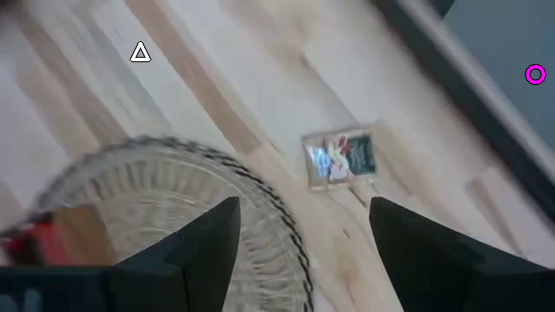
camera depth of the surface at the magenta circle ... 32 centimetres
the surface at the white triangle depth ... 35 centimetres
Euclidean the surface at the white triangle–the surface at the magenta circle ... 47 centimetres
